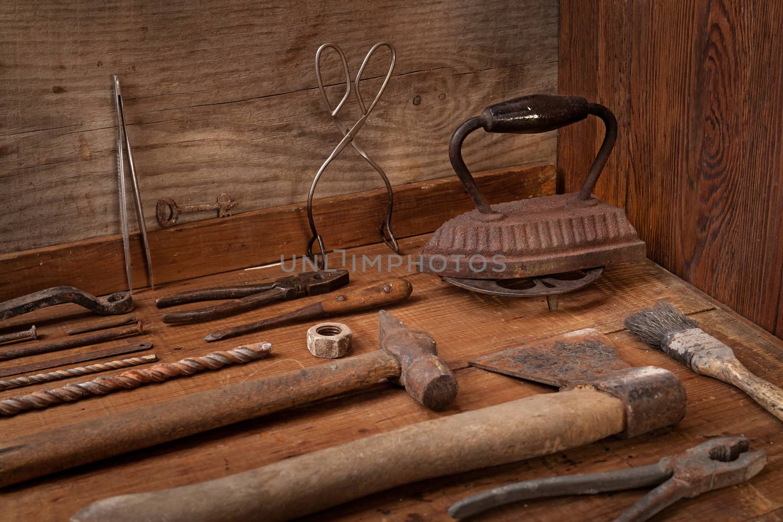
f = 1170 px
the rusty pliers seen at column 252, row 295 depth from viewpoint = 99.5 centimetres
the metal file with wooden handle seen at column 329, row 306 depth value = 96.5 centimetres
the metal ice tongs seen at column 351, row 140 to the rusty old key seen at column 175, row 210 straight line = 16.8 centimetres
3D dist the metal file with wooden handle seen at column 329, row 306 to the long metal tweezers seen at column 122, row 189 = 20.6 centimetres
estimated 3D distance, the cast iron sad iron seen at column 533, row 223 to pixel column 633, row 55 = 18.1 centimetres
